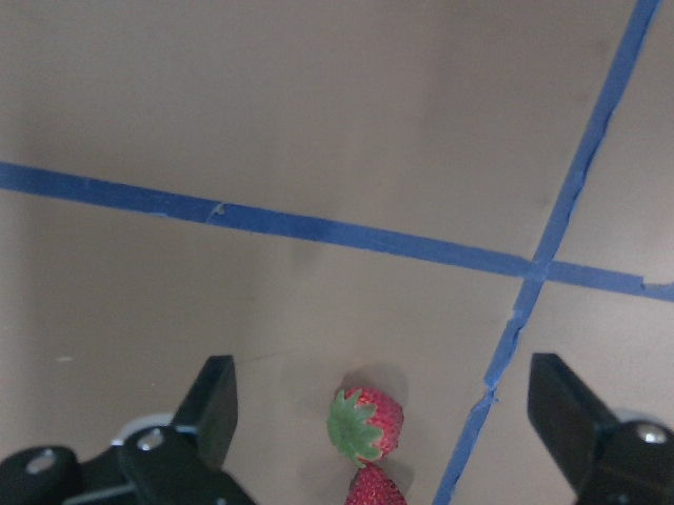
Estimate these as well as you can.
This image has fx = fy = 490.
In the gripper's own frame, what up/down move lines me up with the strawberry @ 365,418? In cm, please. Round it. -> Down 4cm.
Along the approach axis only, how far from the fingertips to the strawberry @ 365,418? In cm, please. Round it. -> About 4cm.
